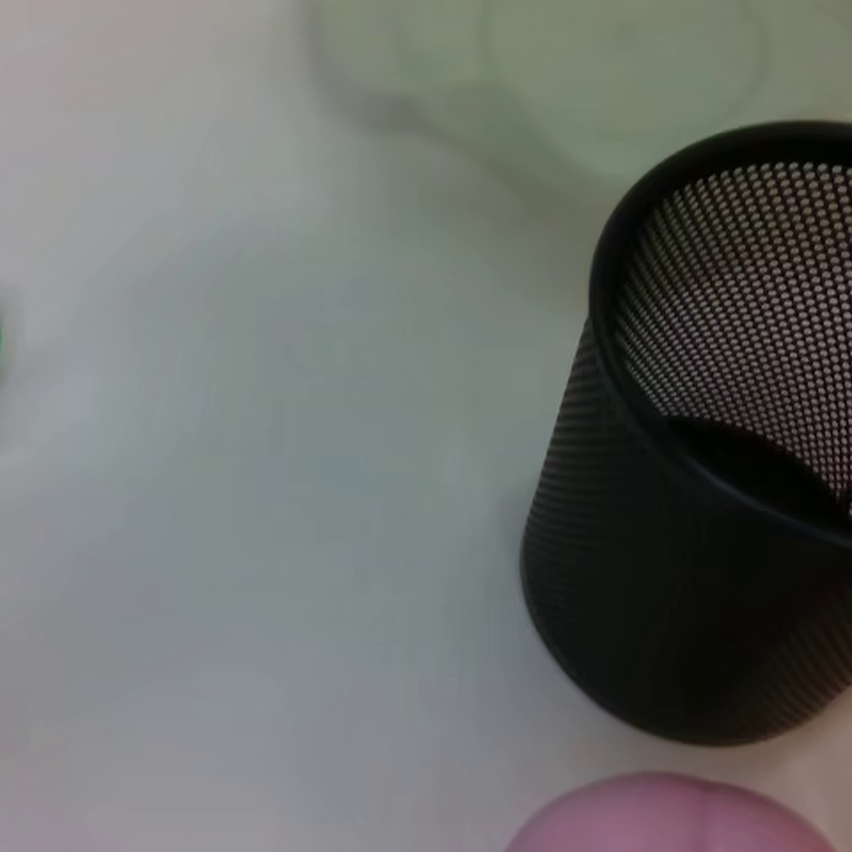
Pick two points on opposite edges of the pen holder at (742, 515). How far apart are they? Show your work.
Real size ≈ 12.6 cm
Opposite edges: (728, 134), (728, 744)
Apparent size = 744 - 134 = 610 px
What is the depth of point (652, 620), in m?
0.200
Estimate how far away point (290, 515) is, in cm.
26.5
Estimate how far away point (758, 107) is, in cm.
34.0
